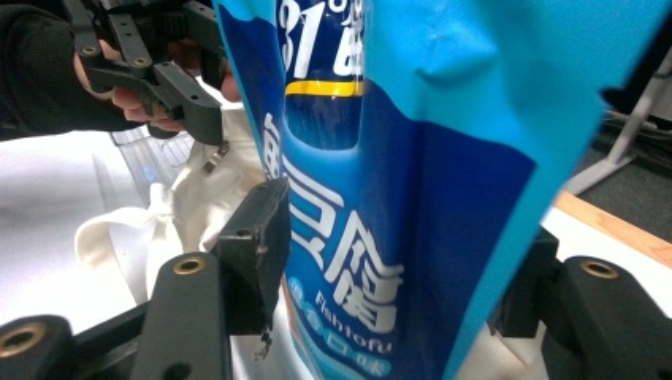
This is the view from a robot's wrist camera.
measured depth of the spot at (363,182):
4.0 inches
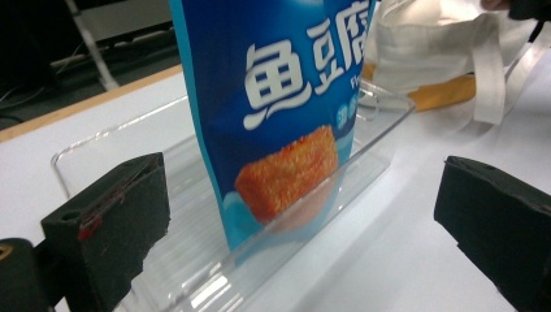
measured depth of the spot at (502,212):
2.6 inches
